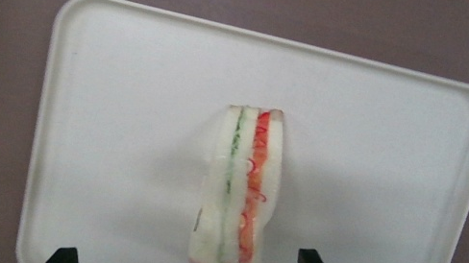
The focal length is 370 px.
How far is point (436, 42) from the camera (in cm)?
30.7
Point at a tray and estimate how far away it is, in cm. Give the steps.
Position in the image: (111, 140)
Endpoints: (35, 131), (460, 235)
Span in pixels = √((460 − 35)² + (235 − 131)²) = 438 px
Real span ≈ 38.5 cm
Distance = focal length × real span / span in pixels = 370 × 38.5 / 438 = 32.5 cm
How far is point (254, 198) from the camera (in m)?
0.300
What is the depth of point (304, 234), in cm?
33.2
